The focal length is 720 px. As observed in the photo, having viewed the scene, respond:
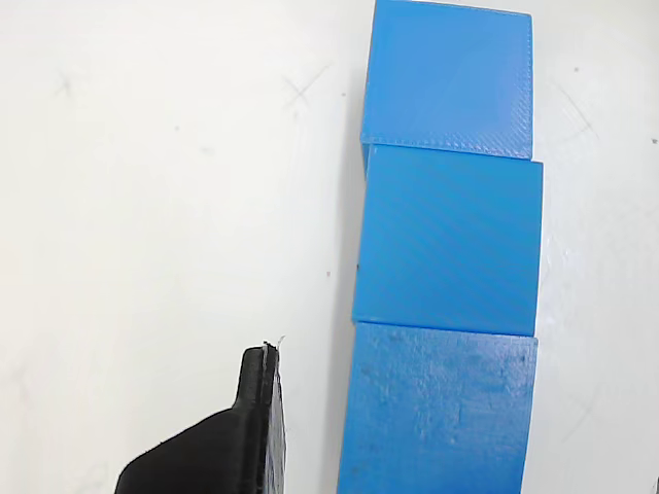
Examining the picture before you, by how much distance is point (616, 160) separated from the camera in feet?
0.829

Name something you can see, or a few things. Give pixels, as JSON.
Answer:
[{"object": "bottom cube", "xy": [438, 412]}, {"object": "column", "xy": [449, 242]}]

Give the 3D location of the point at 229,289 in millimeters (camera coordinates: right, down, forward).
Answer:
(-42, 14, 250)

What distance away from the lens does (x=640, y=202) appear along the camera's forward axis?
0.248 metres

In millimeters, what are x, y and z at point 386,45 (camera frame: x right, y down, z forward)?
(12, -65, 217)

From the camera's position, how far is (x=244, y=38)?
0.272 m

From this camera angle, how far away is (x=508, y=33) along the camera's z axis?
216 millimetres

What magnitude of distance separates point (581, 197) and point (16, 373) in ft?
0.747

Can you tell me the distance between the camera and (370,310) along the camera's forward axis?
0.192 m

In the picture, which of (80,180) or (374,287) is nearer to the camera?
(374,287)

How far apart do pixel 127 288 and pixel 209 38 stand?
106 millimetres

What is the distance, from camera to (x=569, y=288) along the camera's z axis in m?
0.243

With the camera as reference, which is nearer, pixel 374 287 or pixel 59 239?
pixel 374 287

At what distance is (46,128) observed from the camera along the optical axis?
26.9cm

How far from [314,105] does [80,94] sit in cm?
10.0

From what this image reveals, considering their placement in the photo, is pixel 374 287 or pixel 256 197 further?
pixel 256 197

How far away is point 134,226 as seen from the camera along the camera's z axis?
257 millimetres

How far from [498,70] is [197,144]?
11.7 centimetres
